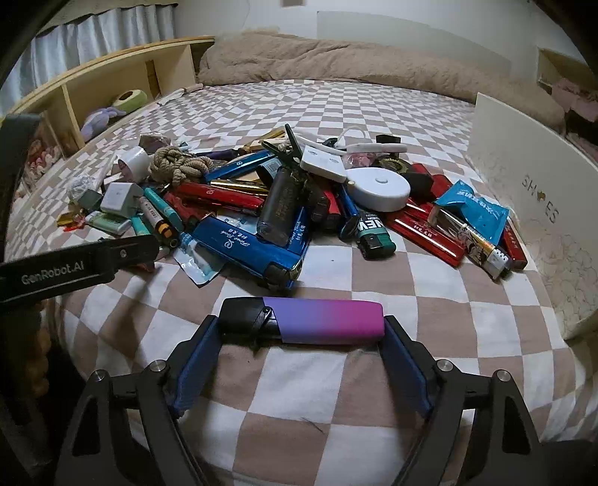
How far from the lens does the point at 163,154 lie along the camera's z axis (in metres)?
0.192

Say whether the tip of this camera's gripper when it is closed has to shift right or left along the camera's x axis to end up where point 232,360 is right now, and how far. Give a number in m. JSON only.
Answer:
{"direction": "left", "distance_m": 0.035}

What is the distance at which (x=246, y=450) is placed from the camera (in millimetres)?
74

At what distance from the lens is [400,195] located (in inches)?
6.35

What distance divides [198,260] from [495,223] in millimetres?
233

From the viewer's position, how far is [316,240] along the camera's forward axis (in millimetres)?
163

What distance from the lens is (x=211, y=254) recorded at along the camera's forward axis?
0.485ft

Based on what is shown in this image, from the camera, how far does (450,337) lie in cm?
10.2

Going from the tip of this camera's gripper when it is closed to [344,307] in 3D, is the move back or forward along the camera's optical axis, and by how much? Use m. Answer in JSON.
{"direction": "back", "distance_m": 0.022}

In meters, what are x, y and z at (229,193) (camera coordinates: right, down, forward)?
(-0.054, -0.048, 0.163)

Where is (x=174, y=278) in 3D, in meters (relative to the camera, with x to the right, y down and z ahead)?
(-0.086, 0.015, 0.139)

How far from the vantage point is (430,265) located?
0.139 m

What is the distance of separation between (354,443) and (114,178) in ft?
1.135

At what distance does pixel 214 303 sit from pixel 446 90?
1086mm

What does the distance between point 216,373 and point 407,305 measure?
0.356 feet

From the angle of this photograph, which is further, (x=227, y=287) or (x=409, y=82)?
(x=409, y=82)

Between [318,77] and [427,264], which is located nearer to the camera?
[427,264]

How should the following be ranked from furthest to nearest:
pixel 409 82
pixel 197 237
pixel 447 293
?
pixel 409 82, pixel 197 237, pixel 447 293

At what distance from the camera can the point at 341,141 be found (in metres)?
0.280

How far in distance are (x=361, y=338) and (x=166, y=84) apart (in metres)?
1.368

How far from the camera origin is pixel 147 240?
4.98 inches

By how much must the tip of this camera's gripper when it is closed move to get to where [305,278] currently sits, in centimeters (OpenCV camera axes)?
(0.2, -2.4, 0.9)

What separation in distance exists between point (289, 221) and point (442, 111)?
64.0 centimetres

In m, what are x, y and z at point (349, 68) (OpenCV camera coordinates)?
(0.197, -0.777, 0.701)

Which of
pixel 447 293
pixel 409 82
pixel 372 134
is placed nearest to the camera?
pixel 447 293

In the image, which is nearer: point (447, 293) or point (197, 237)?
point (447, 293)

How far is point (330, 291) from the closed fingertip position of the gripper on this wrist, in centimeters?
2.3
